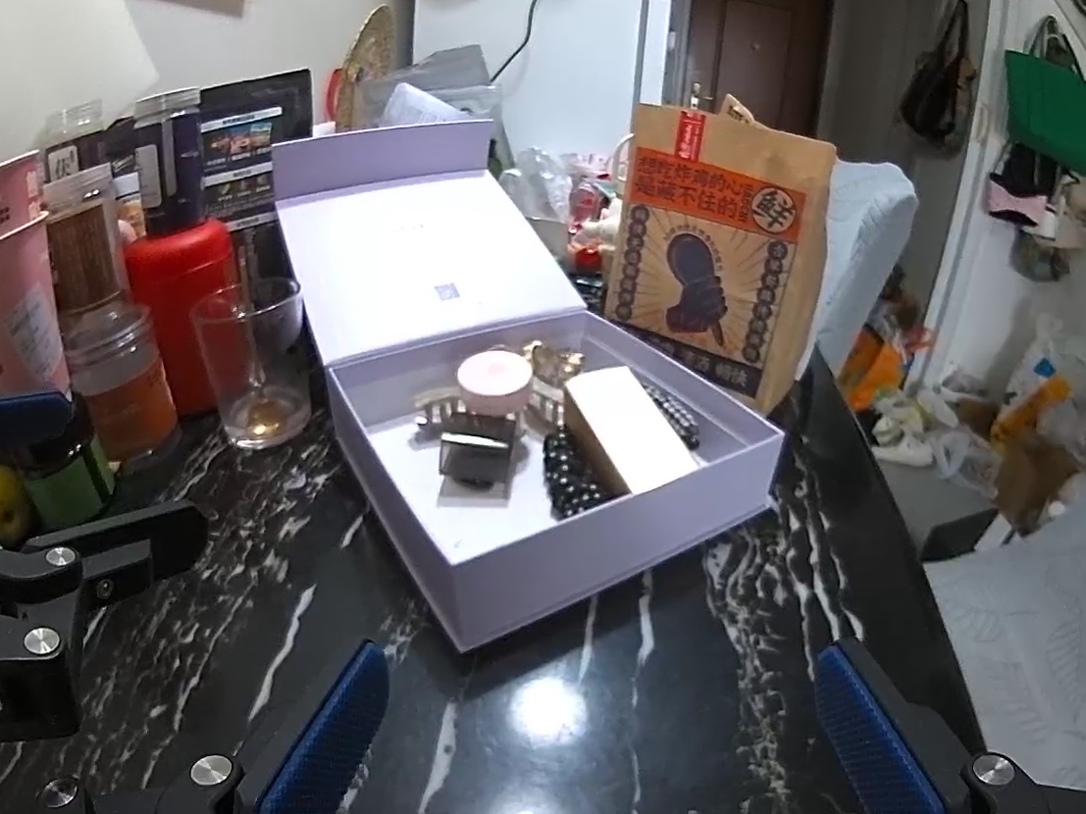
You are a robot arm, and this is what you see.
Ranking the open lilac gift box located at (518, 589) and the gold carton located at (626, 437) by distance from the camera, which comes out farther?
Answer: The gold carton.
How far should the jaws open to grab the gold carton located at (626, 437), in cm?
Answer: ~5.4cm.
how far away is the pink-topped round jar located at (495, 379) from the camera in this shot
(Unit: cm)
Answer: ~38.8cm.
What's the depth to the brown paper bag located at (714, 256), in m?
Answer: ~0.433m.
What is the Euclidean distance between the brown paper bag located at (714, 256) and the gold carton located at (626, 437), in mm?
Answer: ~183mm.
